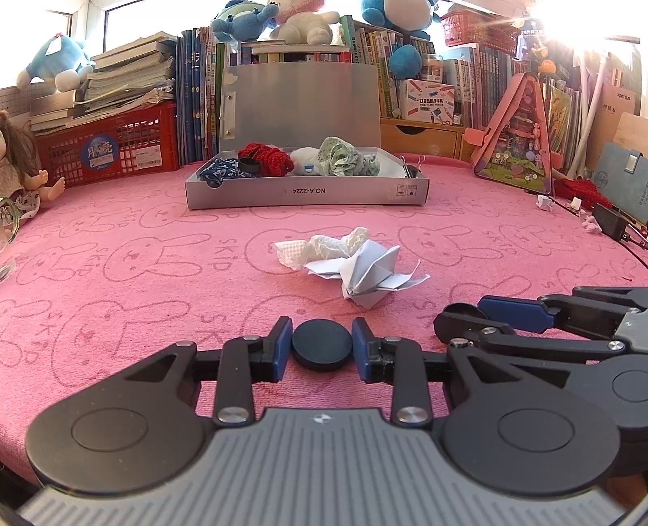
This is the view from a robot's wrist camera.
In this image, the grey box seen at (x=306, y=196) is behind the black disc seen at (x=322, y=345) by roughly 19cm.
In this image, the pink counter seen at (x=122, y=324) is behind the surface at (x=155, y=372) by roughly 9cm.
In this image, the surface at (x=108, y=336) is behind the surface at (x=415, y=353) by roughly 6cm.
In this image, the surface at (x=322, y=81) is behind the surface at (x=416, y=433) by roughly 48cm.
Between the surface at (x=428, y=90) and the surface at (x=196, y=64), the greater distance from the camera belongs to the surface at (x=428, y=90).
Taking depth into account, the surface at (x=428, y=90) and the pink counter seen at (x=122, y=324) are 68cm apart.
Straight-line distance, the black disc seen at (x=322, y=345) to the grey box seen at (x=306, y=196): 22cm.
